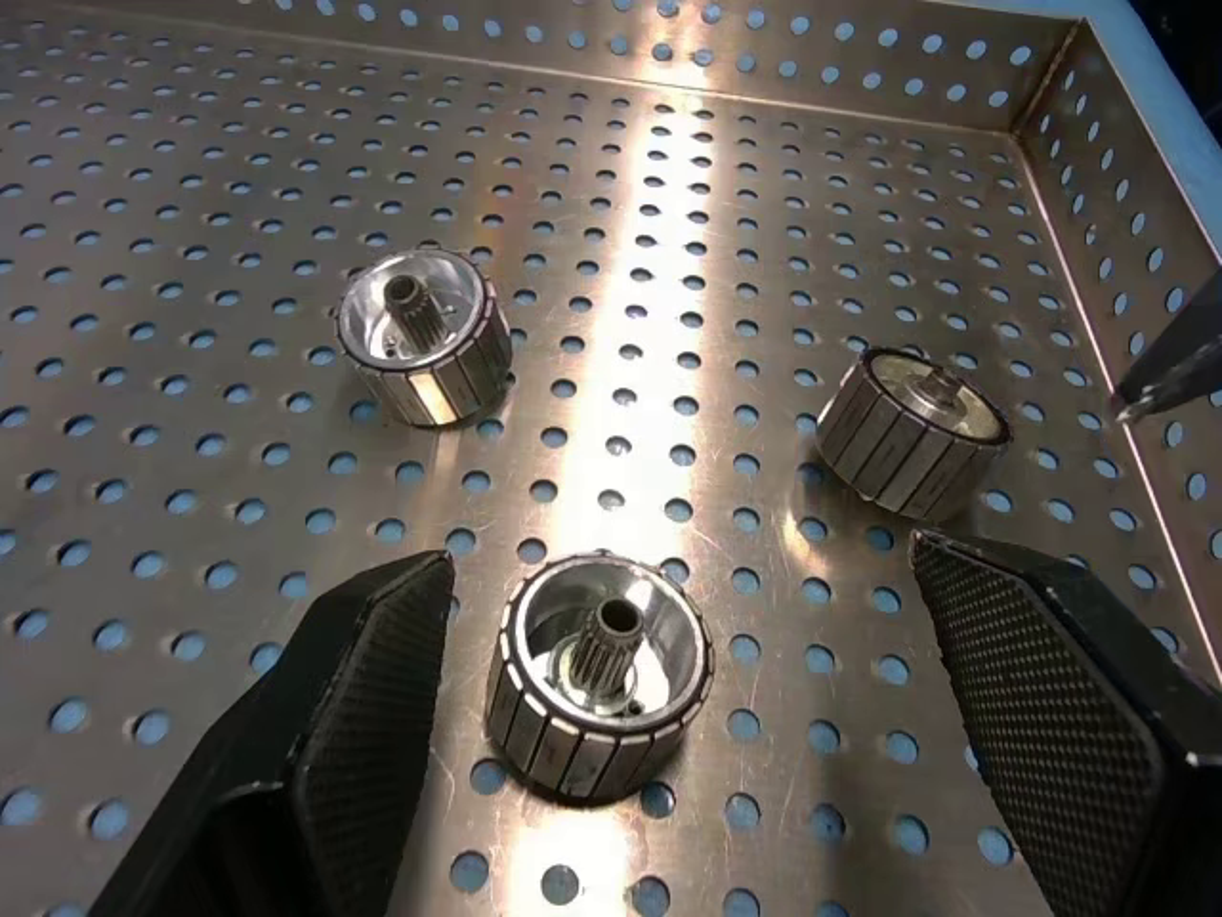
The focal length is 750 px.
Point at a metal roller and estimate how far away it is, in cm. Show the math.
Location: (909, 434)
Edges: (842, 386), (974, 484)
Span in the image = sqrt((974 - 842)^2 + (484 - 386)^2) = 164 px
Real span: about 3.4 cm
Distance = focal length * real span / span in the image = 750 * 3.4 / 164 = 15.5 cm
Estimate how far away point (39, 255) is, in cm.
19.8
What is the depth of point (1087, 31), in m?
0.234
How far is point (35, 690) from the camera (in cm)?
13.4
